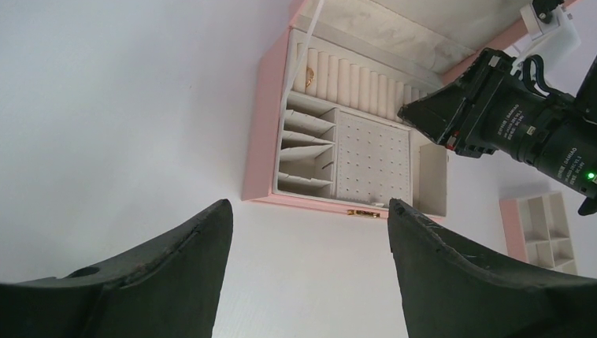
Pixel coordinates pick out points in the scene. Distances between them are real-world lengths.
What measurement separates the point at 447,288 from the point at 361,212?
0.269 metres

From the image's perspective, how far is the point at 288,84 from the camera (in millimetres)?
320

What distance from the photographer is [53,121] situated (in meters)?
0.305

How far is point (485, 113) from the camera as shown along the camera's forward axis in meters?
0.300

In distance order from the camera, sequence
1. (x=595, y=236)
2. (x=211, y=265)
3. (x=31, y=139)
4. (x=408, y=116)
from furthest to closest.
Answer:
(x=595, y=236) → (x=408, y=116) → (x=31, y=139) → (x=211, y=265)

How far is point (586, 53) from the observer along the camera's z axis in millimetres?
645

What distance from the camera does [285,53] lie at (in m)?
0.328

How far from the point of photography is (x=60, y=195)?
0.300 m

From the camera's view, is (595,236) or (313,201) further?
(595,236)

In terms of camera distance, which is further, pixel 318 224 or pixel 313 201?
pixel 318 224

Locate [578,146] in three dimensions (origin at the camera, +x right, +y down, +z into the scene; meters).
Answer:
(0.209, -0.017, 0.242)

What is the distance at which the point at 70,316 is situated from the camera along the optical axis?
52 mm

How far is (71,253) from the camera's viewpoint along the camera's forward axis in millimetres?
298

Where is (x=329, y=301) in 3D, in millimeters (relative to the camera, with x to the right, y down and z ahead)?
(38, 158, 403)

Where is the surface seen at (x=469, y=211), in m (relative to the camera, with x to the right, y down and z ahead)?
(0.279, 0.070, 0.540)

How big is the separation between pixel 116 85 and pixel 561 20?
15.92 inches

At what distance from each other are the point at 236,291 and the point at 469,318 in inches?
12.50

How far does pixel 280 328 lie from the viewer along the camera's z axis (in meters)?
0.372

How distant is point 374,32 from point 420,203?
0.713 ft

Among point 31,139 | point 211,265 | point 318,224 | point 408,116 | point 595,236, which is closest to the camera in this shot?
point 211,265

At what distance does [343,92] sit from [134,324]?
33.1 centimetres

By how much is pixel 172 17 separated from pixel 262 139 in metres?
0.166
